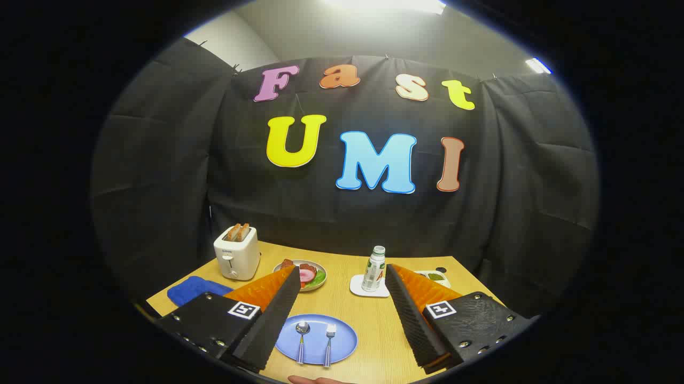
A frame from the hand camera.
Q: How far back from the lens is the point at x=488, y=137 (centimetres)? Tell me briefly.
A: Around 51.3 centimetres.
Q: Tell me the distance between the camera and the point at x=317, y=327. Measure in centimetres. Tell me briefly.
A: About 26.2 centimetres.
Q: Along the viewing direction, how far away is the point at x=242, y=260 (centimetres)? Answer in a sentence.
A: It's about 38.0 centimetres away.
Q: How far away from the viewer does the point at x=465, y=199 sit (centimetres)? Answer in a sentence.
A: Its depth is about 56.7 centimetres.
Q: Does the point at x=269, y=200 sit beyond the 100 centimetres mark from the camera? Reply YES or NO.
A: NO.
Q: For this image, determine the depth of the point at x=418, y=239. Measure in centimetres. Answer in a sentence.
A: Its depth is about 60.9 centimetres.
Q: Is the separation between the point at x=448, y=167 and the camera under 20 centimetres? Reply YES or NO.
A: NO.
